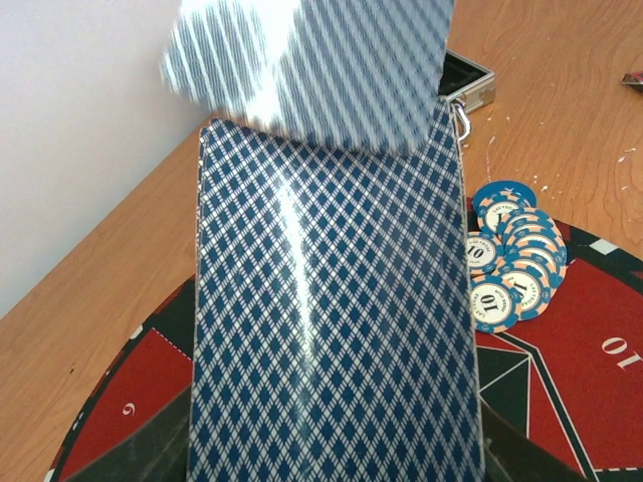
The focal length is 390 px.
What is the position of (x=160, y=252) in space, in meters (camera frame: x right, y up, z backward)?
(-0.181, -0.012, -0.450)

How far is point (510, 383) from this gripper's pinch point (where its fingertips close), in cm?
19.4

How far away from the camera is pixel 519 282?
10.49 inches

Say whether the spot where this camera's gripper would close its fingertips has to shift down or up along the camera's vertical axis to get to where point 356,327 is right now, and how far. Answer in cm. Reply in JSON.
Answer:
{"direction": "up", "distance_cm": 2.0}

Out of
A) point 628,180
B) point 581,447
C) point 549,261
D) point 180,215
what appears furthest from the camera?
point 180,215

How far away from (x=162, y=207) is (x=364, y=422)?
0.498 meters

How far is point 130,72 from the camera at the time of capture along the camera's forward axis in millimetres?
539

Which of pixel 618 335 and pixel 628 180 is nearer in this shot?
pixel 618 335

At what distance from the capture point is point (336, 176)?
3.06 inches

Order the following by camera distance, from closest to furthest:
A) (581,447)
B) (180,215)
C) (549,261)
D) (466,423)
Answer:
(466,423)
(581,447)
(549,261)
(180,215)

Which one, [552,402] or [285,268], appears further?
[552,402]

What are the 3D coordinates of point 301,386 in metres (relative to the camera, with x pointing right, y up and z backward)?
(-0.003, -0.025, -0.067)

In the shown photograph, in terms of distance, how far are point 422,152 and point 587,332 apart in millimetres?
233

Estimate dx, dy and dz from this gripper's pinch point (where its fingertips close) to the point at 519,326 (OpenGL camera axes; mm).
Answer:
(133, -22, -165)

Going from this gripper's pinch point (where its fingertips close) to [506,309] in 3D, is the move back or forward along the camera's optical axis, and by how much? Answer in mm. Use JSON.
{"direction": "forward", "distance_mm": 167}

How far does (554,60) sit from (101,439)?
575mm

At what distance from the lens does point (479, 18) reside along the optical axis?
54.1cm

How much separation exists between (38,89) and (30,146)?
0.219 feet

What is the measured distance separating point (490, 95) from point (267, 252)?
41.8 centimetres

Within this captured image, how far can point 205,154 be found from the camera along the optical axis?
8.0 centimetres

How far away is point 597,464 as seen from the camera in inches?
7.99

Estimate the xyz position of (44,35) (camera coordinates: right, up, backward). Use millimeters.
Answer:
(-318, 240, -452)

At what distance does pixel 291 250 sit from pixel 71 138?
0.547 m

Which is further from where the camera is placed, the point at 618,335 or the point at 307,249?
the point at 618,335

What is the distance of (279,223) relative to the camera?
0.075 metres

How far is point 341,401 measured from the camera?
6.6 cm

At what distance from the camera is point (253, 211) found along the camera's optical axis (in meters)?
0.076
